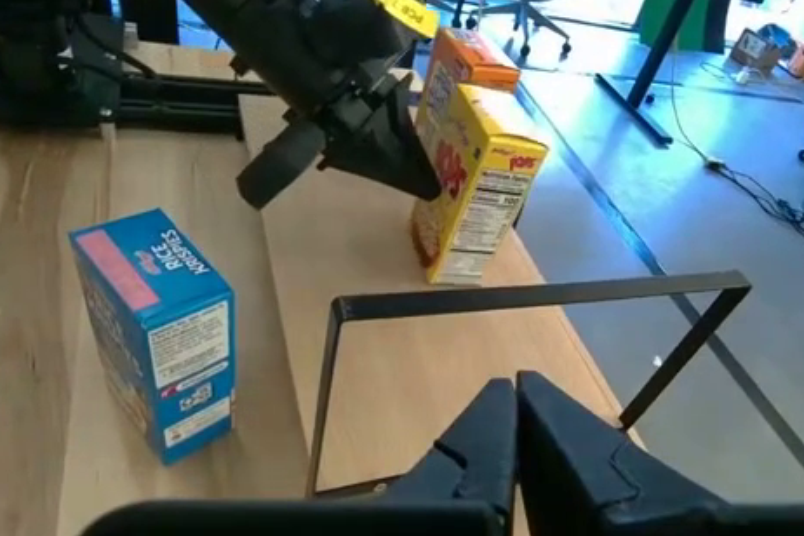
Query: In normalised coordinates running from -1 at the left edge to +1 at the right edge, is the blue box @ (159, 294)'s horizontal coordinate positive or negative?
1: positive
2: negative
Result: 2
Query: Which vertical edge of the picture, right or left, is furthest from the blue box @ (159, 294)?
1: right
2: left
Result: 1
